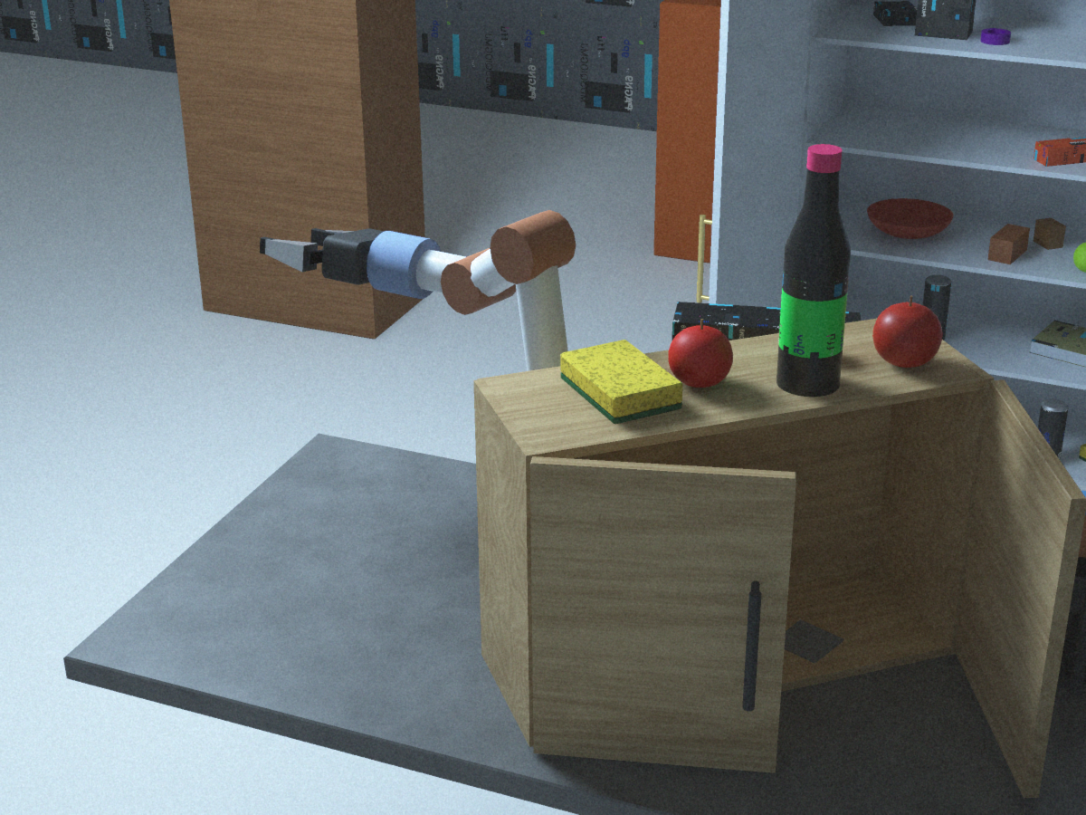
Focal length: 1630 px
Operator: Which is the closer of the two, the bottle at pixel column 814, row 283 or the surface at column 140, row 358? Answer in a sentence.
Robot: Depth-wise, of the bottle at pixel column 814, row 283 and the surface at column 140, row 358, the nearer is the bottle at pixel column 814, row 283.
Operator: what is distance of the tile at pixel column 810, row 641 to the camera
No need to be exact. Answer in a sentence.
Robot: In this image, the depth of the tile at pixel column 810, row 641 is roughly 1.7 m.
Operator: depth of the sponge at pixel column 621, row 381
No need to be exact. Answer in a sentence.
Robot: The sponge at pixel column 621, row 381 lies at roughly 1.5 m from the camera.
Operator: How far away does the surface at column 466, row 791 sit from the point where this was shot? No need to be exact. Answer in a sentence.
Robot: The surface at column 466, row 791 has a depth from the camera of 2.5 m.
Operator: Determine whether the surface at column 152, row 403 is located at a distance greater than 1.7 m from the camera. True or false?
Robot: True.
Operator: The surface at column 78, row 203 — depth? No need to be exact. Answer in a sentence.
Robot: The depth of the surface at column 78, row 203 is 4.8 m.
